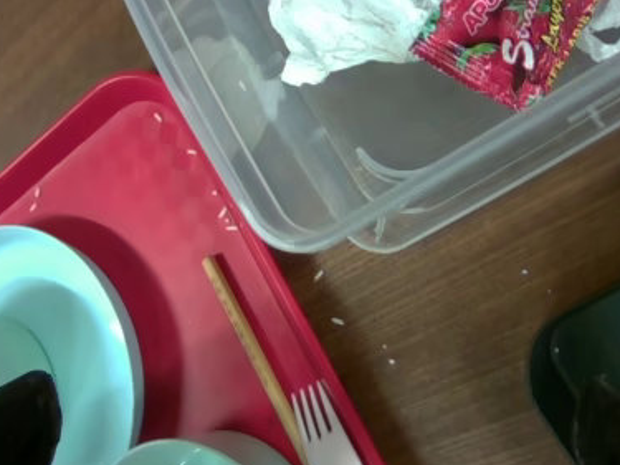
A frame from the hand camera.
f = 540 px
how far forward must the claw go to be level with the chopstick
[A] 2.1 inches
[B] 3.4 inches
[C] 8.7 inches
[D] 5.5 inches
[D]

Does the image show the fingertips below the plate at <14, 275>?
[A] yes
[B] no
[A]

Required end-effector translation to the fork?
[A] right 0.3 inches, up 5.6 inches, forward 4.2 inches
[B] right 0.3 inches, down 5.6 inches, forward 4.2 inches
[B]

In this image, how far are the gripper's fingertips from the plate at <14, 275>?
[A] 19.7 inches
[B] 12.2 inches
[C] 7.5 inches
[B]

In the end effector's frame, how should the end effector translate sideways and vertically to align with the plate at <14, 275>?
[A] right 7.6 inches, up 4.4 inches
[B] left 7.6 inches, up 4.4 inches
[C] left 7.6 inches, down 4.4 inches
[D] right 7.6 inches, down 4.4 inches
[C]

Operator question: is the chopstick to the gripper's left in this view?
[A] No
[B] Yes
[B]

